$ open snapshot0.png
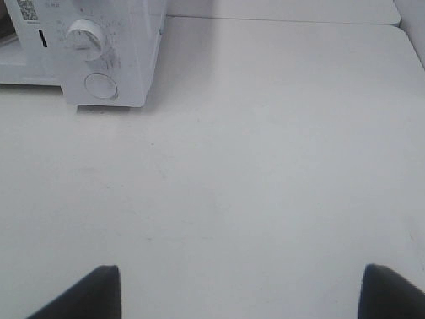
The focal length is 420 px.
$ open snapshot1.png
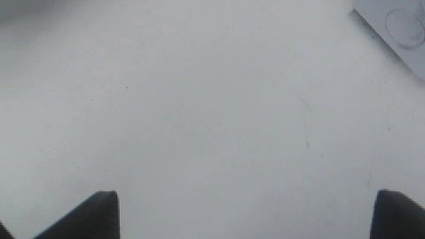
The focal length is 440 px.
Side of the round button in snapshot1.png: right.
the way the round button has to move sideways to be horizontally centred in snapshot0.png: right.
